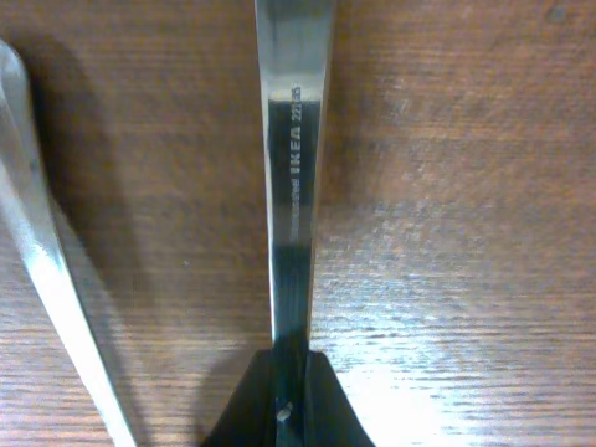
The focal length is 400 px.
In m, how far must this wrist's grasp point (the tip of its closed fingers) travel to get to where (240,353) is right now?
0.02

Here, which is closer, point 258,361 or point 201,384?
point 258,361

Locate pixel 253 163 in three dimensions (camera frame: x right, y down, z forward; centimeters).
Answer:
(-1.1, -1.5, 9.8)

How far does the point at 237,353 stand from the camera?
0.11 m

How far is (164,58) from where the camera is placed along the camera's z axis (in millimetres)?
93

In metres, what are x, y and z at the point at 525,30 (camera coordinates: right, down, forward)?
(0.054, -0.046, 0.095)

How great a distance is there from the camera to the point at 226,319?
4.17 inches

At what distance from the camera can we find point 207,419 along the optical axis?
0.366 feet

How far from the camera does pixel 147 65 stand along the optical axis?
0.09m

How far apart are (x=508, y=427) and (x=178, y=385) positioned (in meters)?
0.10

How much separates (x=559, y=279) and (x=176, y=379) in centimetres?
10.6

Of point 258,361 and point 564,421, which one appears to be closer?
point 258,361

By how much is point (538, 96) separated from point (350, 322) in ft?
0.24

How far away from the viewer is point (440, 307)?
0.355ft

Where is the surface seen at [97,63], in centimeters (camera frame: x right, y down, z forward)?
(-4.7, -3.7, 9.2)

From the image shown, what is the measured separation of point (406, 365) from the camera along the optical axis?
4.38 inches

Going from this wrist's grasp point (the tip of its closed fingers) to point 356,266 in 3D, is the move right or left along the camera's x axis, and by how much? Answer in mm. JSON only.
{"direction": "right", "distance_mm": 18}

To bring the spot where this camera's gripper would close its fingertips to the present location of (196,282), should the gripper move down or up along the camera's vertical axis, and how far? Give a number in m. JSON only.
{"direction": "up", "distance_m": 0.019}

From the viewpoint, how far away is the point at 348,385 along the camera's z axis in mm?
111

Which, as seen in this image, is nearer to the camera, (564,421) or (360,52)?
(360,52)

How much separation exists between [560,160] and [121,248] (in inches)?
4.45

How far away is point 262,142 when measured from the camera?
0.10 m

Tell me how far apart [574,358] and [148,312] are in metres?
0.12

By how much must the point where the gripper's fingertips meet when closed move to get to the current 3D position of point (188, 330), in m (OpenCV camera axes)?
(-0.026, -0.006, 0.011)
